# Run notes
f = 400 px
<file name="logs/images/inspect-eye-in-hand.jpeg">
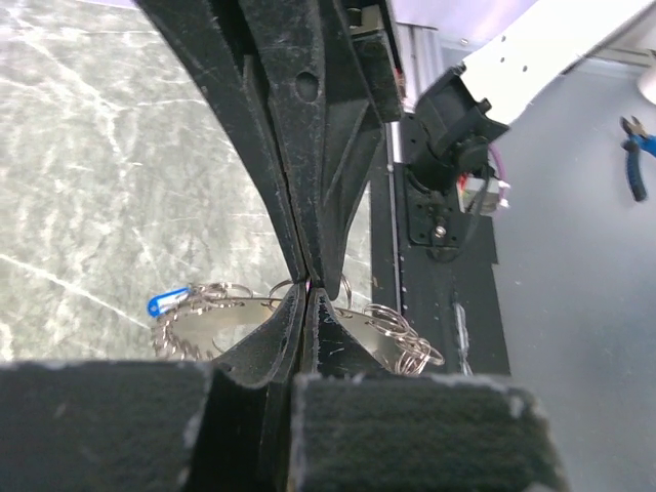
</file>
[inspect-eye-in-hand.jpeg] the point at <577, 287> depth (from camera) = 19 in
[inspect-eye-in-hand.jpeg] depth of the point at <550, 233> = 20 in
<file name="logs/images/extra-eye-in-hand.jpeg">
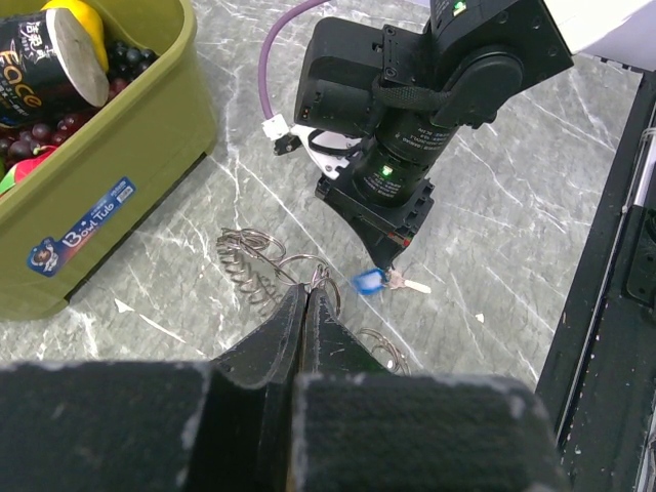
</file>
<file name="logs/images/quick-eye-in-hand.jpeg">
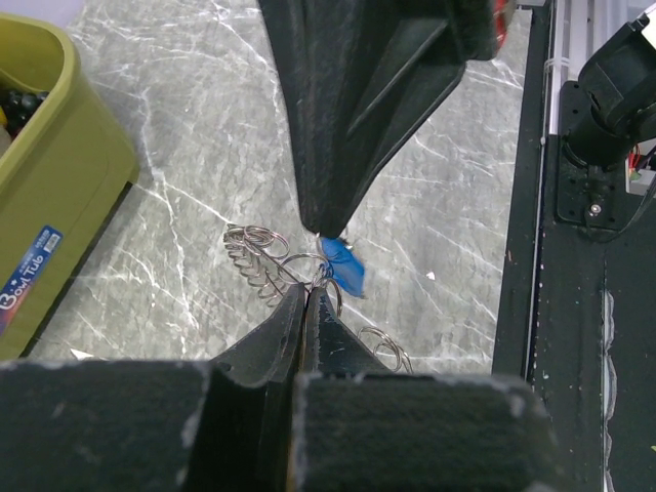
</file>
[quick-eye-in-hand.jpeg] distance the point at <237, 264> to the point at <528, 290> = 12 in
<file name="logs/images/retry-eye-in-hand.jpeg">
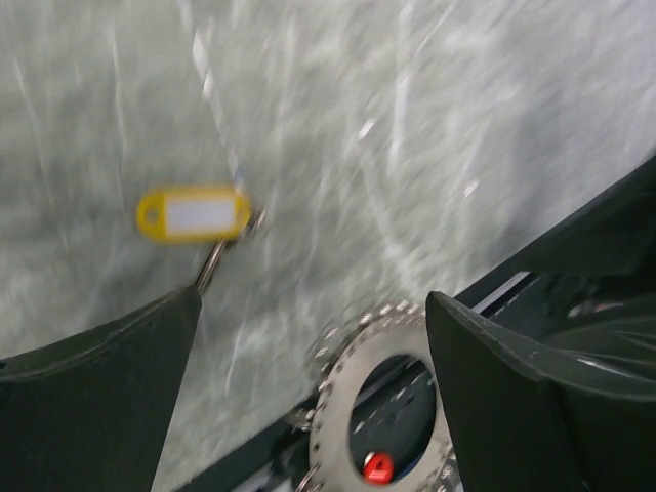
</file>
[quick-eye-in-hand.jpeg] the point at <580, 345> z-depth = 15 in
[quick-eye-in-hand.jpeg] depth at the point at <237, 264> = 18 in
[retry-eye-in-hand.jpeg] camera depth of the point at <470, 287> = 12 in
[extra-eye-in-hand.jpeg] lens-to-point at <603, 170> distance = 19 in
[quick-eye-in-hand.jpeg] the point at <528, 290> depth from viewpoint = 16 in
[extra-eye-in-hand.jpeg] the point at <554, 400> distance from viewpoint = 15 in
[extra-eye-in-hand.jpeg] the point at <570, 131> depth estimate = 20 in
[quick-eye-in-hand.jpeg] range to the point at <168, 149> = 21 in
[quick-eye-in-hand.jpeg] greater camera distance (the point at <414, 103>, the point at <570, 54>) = The point at <570, 54>
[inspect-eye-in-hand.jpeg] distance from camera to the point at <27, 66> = 20 in
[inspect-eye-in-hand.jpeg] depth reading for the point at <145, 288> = 16 in
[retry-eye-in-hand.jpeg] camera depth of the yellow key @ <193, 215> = 7 in
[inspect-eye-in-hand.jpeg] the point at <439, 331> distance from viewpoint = 17 in
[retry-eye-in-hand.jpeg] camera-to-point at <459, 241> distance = 12 in
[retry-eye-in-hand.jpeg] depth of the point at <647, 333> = 8 in
